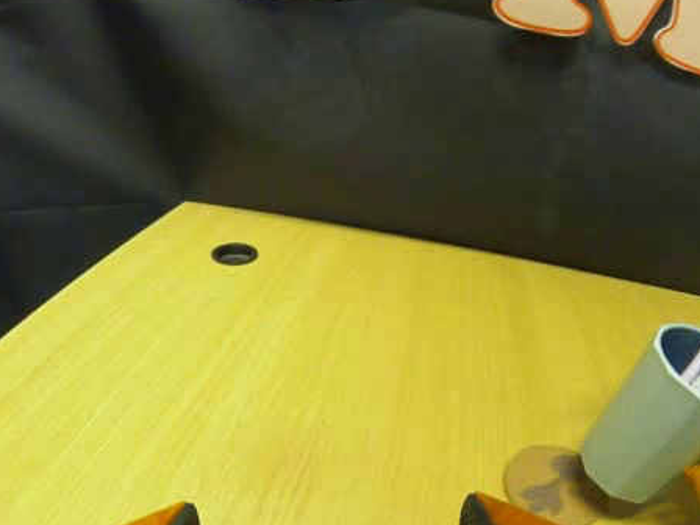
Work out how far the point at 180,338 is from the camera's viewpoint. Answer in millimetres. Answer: 421 mm.
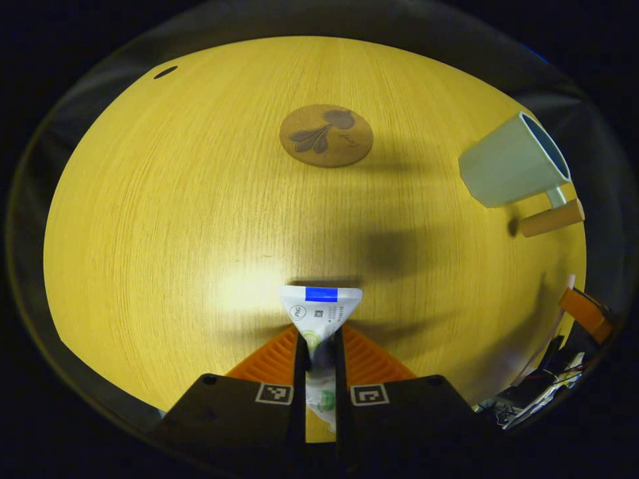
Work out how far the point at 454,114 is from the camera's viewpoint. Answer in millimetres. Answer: 193 mm.
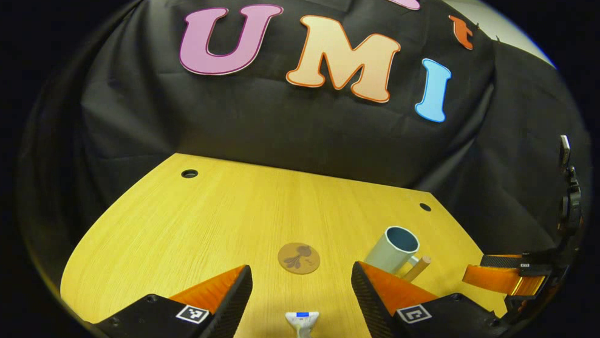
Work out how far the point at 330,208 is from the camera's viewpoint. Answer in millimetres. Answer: 536 mm.
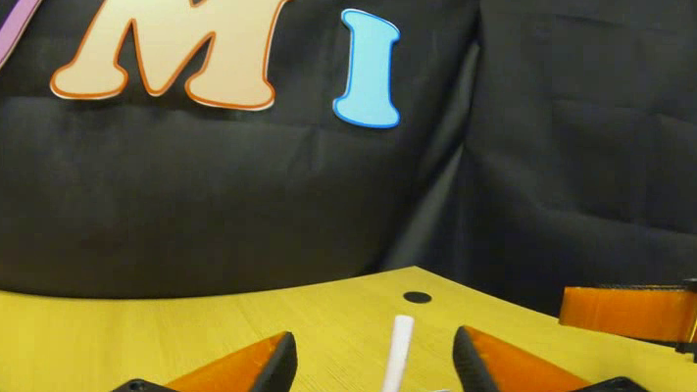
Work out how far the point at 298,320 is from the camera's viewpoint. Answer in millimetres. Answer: 433 mm.
